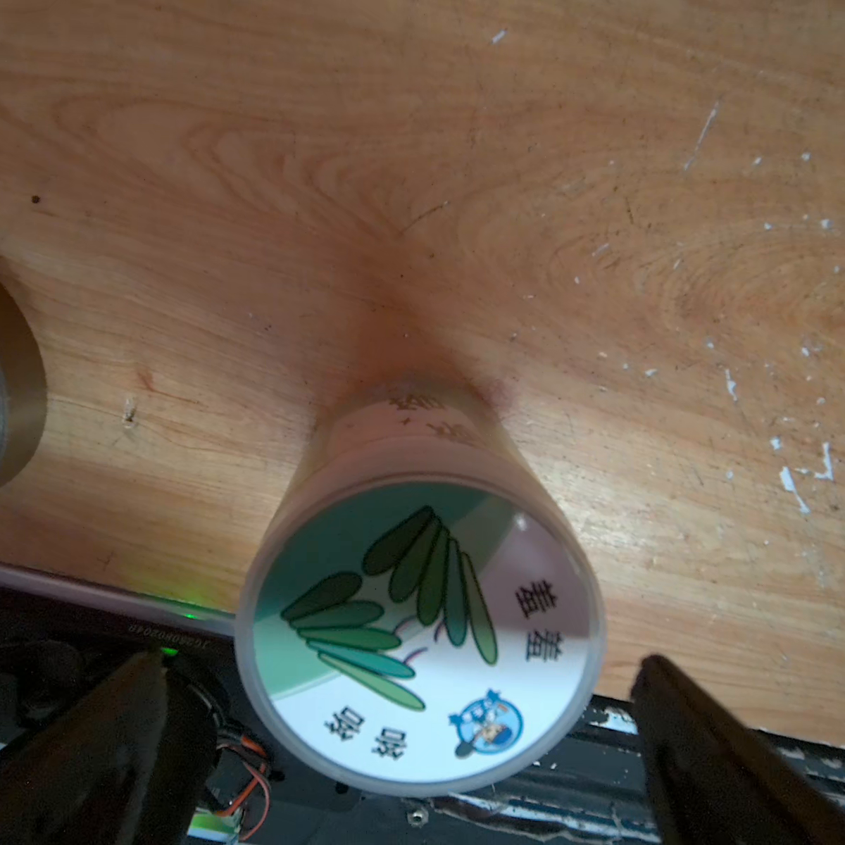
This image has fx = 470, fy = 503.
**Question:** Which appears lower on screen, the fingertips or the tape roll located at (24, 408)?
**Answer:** the fingertips

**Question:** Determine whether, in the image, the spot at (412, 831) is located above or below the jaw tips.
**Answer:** below

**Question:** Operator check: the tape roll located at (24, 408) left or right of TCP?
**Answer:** left

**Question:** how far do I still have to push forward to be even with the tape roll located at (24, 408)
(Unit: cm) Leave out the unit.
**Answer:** 8.7

